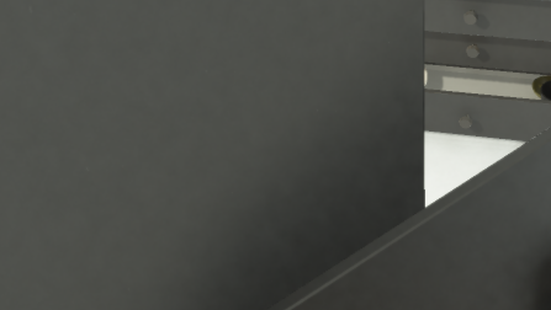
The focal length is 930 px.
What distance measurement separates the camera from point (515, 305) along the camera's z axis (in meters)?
0.57

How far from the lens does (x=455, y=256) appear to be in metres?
0.49

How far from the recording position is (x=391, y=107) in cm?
58.6

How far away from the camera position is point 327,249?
1.905ft

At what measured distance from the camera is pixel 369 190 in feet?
1.97

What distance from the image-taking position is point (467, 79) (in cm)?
217.2

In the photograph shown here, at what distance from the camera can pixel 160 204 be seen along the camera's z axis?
0.43 metres
